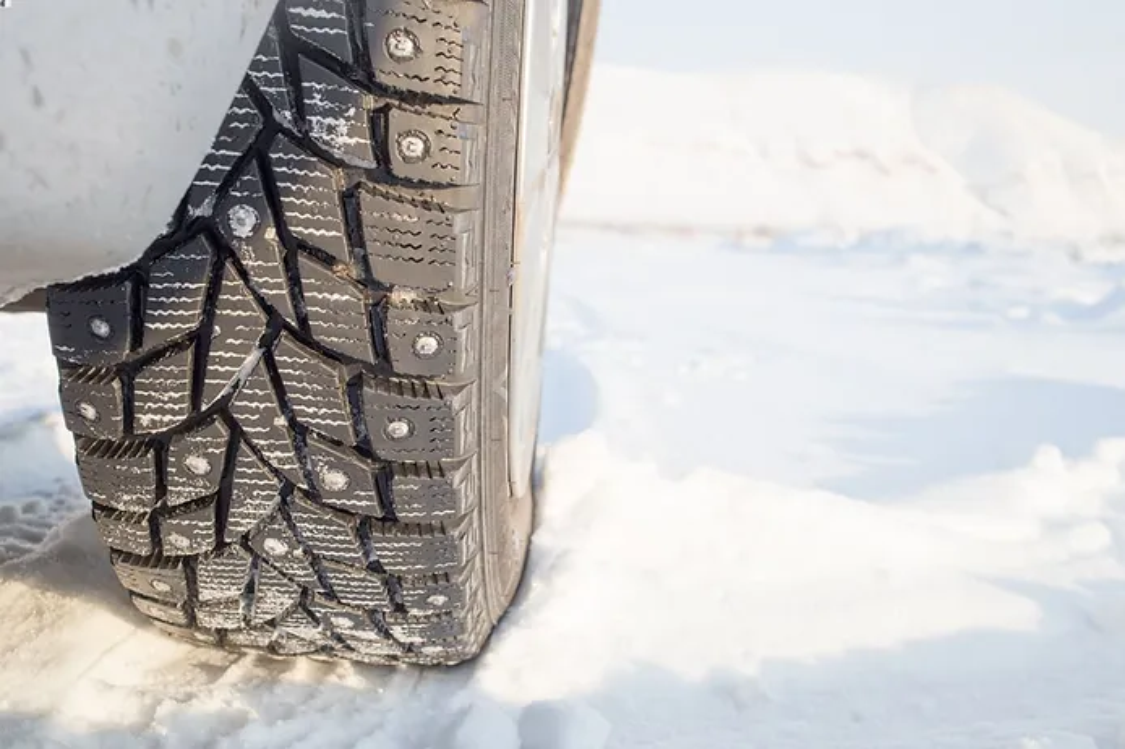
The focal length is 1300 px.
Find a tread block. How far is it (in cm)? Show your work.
Location: (256, 239)
Edge pixels: (239, 179), (290, 321)
Size in the image = sqrt((290 - 239)^2 + (321 - 179)^2) = 151 px
Real size ≈ 7.5 cm
Distance = focal length * real size / size in the image = 1300 * 7.5 / 151 = 64.6 cm
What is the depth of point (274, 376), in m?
0.675
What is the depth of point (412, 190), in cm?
64.3
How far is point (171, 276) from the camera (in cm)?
64.8
